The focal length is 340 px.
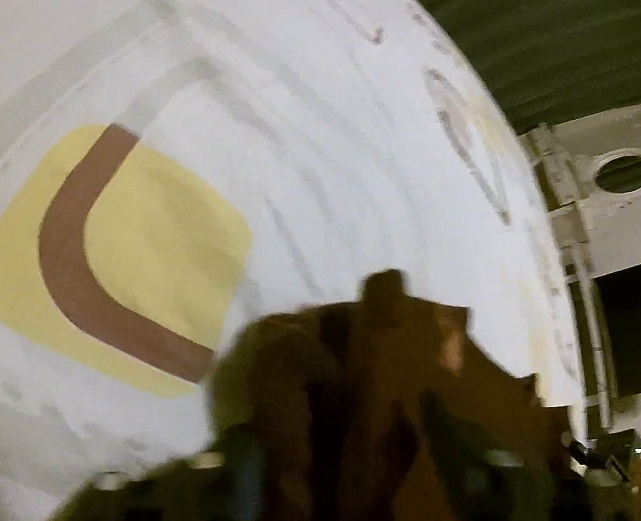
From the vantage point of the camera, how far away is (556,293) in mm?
712

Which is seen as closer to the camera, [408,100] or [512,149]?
[408,100]

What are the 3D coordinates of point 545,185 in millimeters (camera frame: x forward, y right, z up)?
(2026, 1594, 602)

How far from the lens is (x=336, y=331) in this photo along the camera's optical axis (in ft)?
0.415

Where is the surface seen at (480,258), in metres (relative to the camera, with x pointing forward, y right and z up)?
(0.319, 0.162, 0.005)

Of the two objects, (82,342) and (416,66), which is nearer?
(82,342)

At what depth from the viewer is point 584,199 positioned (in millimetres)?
1974

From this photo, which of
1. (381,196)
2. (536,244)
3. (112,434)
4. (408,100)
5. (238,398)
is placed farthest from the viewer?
(536,244)

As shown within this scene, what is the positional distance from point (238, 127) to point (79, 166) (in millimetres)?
75

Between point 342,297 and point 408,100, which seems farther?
point 408,100

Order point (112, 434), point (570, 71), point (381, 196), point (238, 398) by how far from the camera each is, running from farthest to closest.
point (570, 71) > point (381, 196) > point (238, 398) > point (112, 434)

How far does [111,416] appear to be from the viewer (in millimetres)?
72

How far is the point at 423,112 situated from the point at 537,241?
0.530m

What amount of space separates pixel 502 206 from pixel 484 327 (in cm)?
31.2

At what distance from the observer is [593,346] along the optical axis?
1.380 metres

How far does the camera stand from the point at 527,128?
243.1 centimetres

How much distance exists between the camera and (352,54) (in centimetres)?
27.2

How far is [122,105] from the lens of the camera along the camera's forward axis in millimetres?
105

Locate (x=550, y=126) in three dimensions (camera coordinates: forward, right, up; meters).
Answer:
(2.379, 1.995, 1.303)

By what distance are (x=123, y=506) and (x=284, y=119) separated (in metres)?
0.175

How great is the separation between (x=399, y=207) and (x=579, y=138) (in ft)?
10.397

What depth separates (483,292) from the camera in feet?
0.969

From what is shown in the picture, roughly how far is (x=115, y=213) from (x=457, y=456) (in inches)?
4.83
